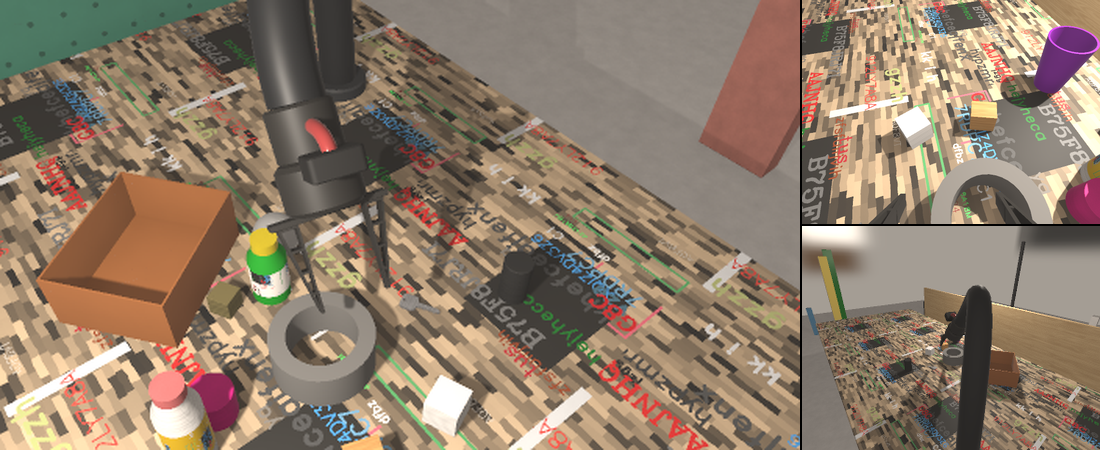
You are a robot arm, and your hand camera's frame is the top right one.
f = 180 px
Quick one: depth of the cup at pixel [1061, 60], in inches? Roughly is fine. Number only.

10

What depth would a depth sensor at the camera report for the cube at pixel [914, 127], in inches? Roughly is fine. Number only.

9

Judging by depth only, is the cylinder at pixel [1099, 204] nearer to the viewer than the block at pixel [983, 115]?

Yes

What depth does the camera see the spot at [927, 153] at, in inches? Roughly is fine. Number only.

10

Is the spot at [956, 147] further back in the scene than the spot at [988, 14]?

No

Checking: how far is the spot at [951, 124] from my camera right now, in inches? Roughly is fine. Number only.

11

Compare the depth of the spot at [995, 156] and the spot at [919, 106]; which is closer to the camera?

spot at [995, 156]

